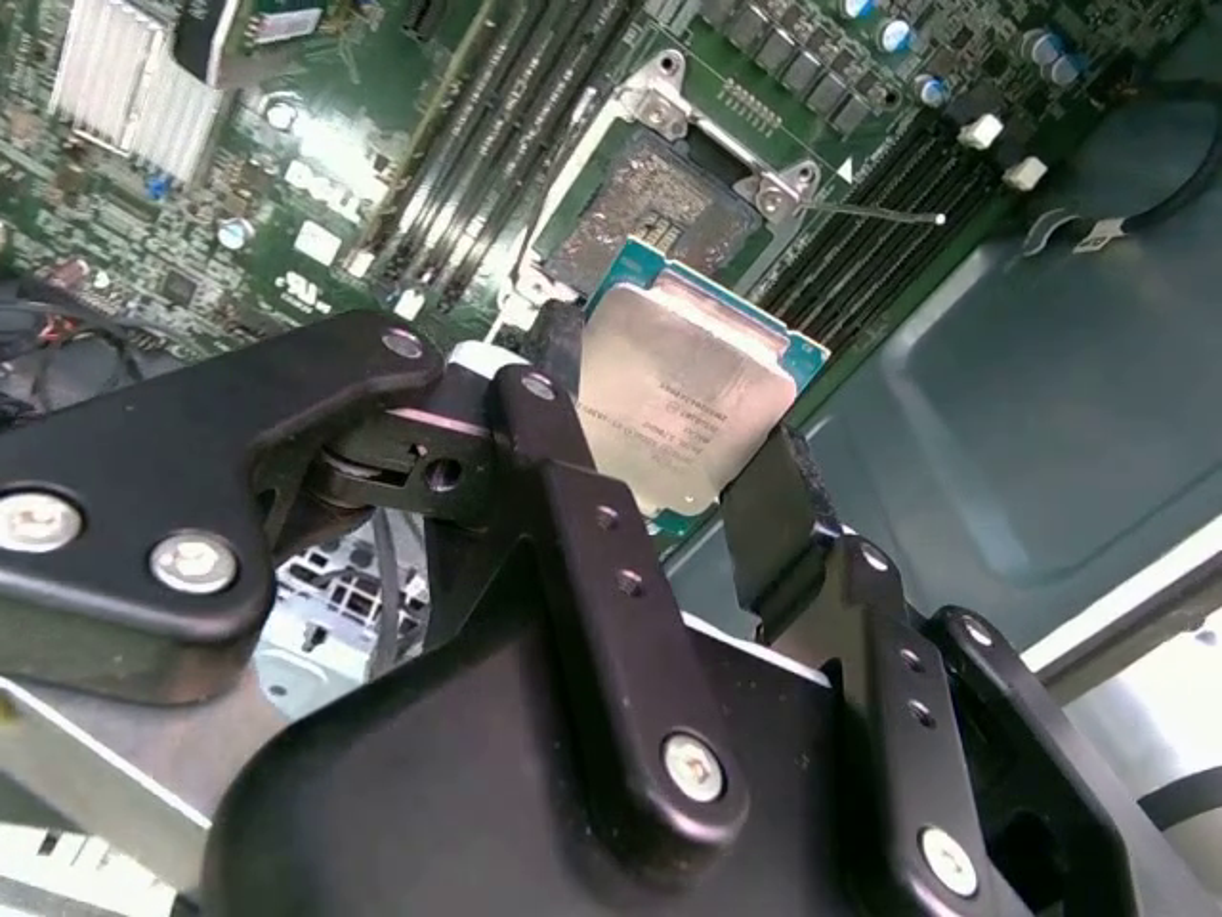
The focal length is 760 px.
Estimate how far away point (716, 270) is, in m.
0.262
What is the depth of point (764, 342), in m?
0.145
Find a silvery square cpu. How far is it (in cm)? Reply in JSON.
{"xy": [682, 392], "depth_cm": 14.5}
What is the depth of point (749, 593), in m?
0.137
